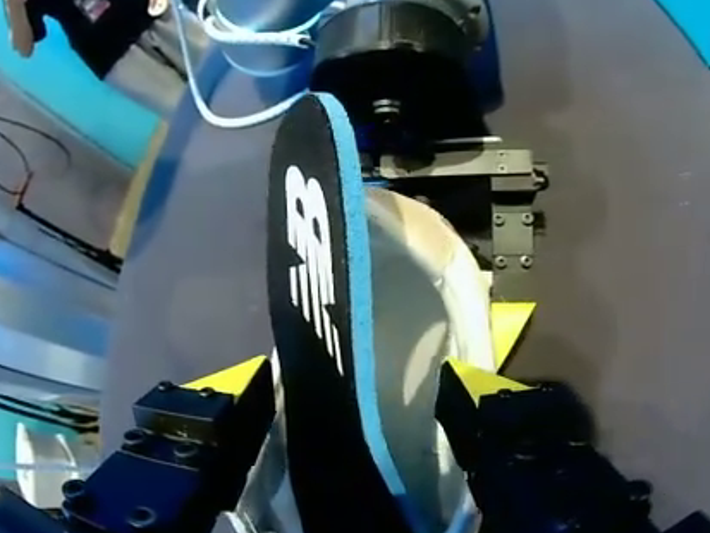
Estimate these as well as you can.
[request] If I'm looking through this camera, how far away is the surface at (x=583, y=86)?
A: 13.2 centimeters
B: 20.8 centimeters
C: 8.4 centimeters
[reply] B
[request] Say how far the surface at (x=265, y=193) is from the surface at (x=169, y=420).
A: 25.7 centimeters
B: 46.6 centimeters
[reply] A
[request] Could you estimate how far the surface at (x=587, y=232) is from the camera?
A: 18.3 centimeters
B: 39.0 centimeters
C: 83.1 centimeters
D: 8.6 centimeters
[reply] A
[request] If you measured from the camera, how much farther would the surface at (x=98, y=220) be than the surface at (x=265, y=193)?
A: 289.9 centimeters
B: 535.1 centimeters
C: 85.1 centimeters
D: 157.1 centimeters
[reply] D
